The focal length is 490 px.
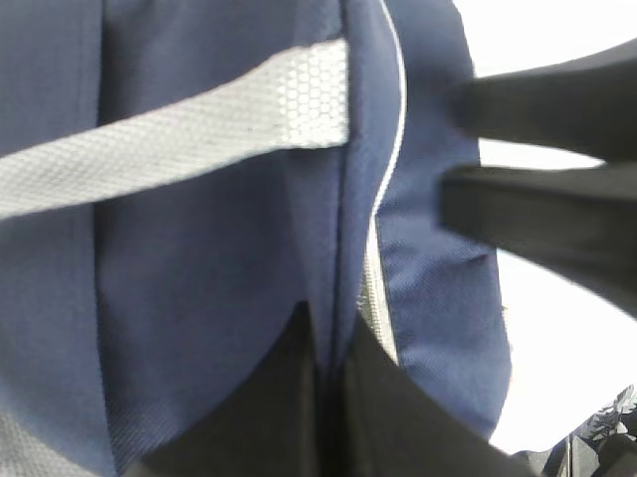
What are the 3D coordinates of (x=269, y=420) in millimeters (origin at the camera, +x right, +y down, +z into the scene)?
(-7, 28, 68)

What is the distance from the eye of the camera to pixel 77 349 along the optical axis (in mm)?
135

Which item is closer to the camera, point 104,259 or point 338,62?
point 338,62

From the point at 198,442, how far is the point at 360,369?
0.033 m

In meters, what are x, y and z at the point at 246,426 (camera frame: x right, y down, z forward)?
(-0.010, 0.028, 0.066)

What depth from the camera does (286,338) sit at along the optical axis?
97 mm

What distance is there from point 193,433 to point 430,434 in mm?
31

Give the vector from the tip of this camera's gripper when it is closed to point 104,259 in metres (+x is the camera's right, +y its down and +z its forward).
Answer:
(-0.062, -0.021, 0.016)

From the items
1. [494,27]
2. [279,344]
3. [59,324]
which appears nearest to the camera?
[279,344]

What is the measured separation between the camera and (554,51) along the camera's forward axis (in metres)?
0.415

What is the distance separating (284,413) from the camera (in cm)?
7.1

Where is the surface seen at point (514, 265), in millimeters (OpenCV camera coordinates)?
(166, 37, 418)

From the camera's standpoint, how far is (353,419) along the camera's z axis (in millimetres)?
72

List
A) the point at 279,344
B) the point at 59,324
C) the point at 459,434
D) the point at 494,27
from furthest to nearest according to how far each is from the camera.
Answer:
1. the point at 494,27
2. the point at 59,324
3. the point at 279,344
4. the point at 459,434

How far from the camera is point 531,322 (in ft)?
1.433

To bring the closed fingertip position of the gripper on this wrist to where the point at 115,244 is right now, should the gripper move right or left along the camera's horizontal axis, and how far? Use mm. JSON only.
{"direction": "left", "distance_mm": 59}

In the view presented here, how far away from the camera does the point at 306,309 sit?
4.43 inches

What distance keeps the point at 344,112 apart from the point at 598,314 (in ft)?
1.629

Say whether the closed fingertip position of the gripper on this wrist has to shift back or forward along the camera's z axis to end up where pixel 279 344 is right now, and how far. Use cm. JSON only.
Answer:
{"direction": "back", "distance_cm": 2.6}

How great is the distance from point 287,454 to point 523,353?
428 millimetres

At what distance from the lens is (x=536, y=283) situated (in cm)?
43.5

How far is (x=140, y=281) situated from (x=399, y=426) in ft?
0.306

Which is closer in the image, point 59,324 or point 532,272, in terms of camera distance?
point 59,324

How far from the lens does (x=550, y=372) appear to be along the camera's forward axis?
45.8 cm

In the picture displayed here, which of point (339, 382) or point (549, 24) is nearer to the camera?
point (339, 382)

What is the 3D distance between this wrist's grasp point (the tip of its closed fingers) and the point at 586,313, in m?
0.450

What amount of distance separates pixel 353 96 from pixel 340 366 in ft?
0.171
